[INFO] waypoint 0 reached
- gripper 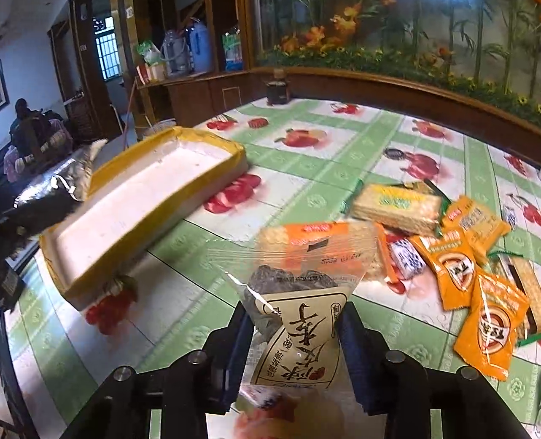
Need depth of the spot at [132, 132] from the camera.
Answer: Approximately 2.317m
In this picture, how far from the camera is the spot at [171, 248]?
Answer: Approximately 0.262m
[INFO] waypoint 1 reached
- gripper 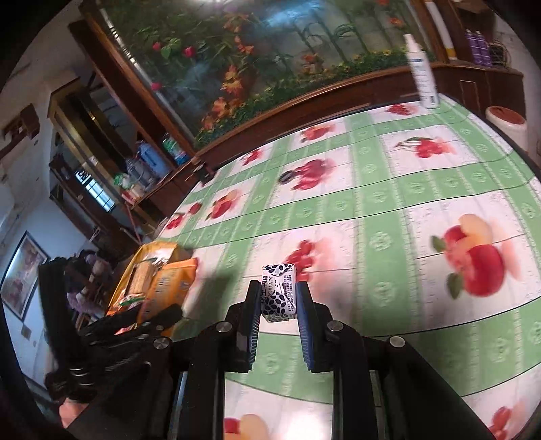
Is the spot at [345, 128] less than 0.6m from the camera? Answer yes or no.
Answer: Yes
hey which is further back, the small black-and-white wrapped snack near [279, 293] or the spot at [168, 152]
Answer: The spot at [168, 152]
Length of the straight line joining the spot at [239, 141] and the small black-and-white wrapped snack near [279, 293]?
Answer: Approximately 1.295m
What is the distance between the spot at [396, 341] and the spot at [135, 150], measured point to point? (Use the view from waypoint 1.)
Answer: Approximately 2.294m
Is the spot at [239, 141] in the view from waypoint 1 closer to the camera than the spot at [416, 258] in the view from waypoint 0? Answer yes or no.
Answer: No
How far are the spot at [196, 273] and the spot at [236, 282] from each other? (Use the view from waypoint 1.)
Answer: Approximately 0.099m
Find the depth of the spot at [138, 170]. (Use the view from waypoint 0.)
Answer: Approximately 0.398m
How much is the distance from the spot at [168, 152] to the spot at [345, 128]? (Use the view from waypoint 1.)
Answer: Approximately 1.472m
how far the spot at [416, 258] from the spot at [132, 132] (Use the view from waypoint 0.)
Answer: Approximately 2.800m
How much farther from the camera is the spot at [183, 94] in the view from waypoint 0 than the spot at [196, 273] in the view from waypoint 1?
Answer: 1.173m
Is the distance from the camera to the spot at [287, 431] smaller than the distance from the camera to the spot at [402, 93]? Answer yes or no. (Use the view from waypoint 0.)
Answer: Yes
